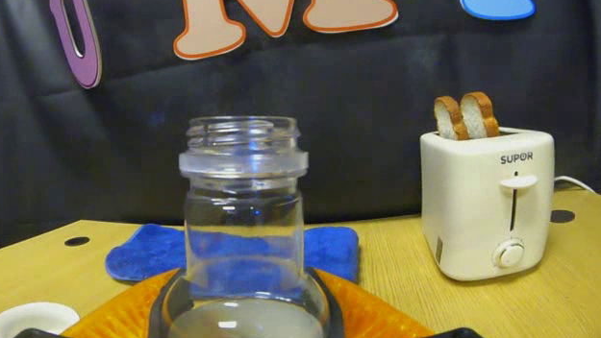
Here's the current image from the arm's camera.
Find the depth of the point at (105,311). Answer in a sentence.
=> The point at (105,311) appears at a camera distance of 3.5in.
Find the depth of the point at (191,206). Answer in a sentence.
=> The point at (191,206) appears at a camera distance of 3.8in.
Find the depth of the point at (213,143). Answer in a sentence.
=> The point at (213,143) appears at a camera distance of 3.8in.
